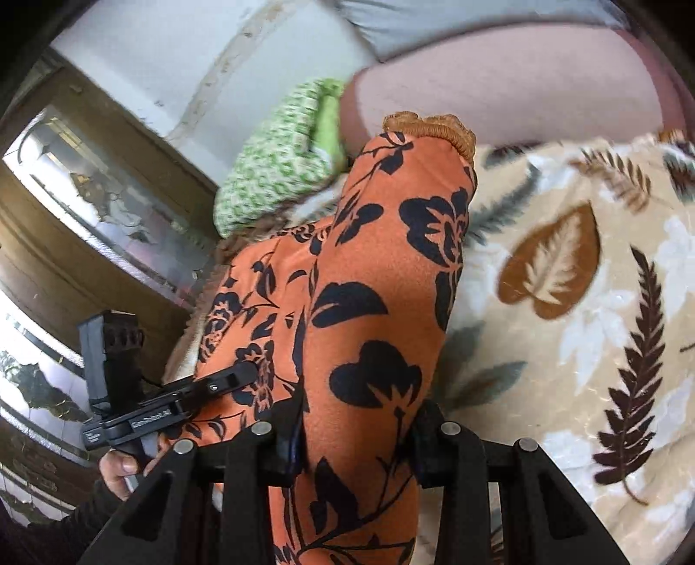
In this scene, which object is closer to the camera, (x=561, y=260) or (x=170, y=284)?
(x=561, y=260)

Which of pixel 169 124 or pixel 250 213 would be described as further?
pixel 169 124

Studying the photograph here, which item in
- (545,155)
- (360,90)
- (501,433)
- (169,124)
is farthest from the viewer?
(169,124)

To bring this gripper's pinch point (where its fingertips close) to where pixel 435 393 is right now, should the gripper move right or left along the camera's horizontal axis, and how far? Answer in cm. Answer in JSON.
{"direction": "right", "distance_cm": 7.1}

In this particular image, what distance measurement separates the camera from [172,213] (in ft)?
3.297

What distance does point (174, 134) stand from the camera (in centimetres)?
89.4

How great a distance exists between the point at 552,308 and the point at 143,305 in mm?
1319

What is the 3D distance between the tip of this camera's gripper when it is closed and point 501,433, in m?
0.130

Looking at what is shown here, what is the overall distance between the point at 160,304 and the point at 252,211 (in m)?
0.710

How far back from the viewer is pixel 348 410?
7.2 centimetres

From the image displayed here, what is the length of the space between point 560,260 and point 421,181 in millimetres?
208

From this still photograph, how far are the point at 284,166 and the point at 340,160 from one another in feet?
0.435

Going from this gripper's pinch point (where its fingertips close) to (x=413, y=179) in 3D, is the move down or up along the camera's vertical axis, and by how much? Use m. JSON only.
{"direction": "up", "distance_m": 0.084}

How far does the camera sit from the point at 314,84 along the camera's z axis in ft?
1.960

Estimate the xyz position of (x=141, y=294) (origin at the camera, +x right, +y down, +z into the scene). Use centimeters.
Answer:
(-93.2, -4.9, 90.9)

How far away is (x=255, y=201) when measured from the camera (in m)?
0.662

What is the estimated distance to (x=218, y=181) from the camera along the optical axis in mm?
1149

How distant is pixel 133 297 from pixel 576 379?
1.346m

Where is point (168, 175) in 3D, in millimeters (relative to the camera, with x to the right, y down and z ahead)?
(-884, -622, 948)

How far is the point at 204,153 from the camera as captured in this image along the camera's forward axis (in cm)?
104.5

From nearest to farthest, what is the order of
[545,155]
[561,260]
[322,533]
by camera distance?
[322,533], [561,260], [545,155]

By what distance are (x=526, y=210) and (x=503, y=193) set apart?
0.166ft

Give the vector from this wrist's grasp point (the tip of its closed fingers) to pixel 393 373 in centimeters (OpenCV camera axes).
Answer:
(1.1, -1.6, -5.3)

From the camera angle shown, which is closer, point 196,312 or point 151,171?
point 196,312

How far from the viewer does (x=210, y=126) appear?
35.05 inches

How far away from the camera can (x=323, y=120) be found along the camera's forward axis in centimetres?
58.2

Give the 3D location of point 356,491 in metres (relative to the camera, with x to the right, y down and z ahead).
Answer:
(0.001, 0.057, 0.067)
